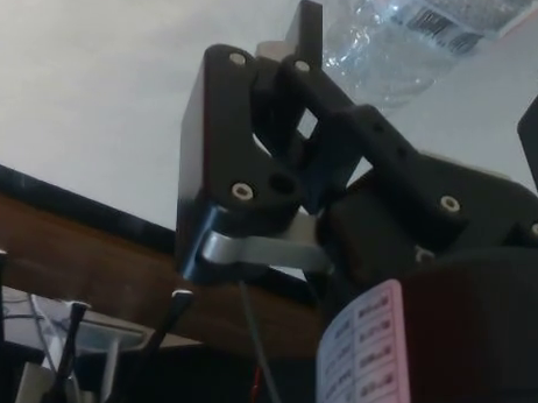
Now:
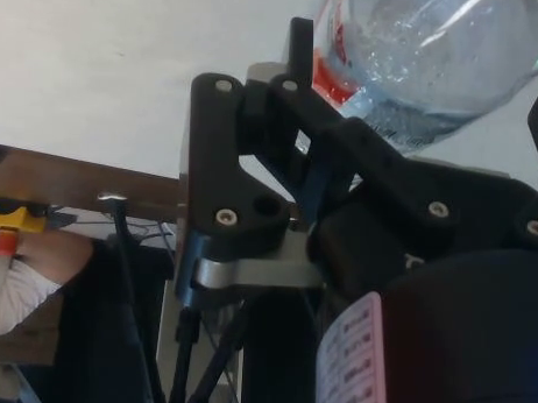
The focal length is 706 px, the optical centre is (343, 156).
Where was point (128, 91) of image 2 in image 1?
[101, 49]
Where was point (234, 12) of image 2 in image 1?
out of view
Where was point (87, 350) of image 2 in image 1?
out of view
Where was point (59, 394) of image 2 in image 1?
out of view
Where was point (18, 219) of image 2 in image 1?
out of view
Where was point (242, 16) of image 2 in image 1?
out of view
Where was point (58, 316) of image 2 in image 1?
out of view
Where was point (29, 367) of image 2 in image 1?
out of view
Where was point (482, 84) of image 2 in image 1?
out of view
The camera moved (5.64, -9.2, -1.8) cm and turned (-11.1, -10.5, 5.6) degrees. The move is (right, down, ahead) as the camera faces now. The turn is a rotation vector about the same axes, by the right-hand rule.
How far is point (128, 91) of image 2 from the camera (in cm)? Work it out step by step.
Same point in image 1: (101, 49)
Lens distortion: small
With the camera's turn undone = (101, 49) rotated by (11.1, 10.5, -5.6) degrees = (215, -70)
Parallax in y = -70 - 91 = -161 px
Pixels from centre = -70 - 156 = -226 px
Depth = (focal length * move down - pixels from centre * move ahead) / parallax = (706 * (-9.2) - (-226) * (-1.8)) / (-161) = (-6495.2 - 406.8) / (-161) = -6902 / (-161) = 42.9 cm
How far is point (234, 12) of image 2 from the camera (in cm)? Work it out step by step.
Same point in image 1: out of view, so can't triangulate
Estimated depth: about 30.8 cm
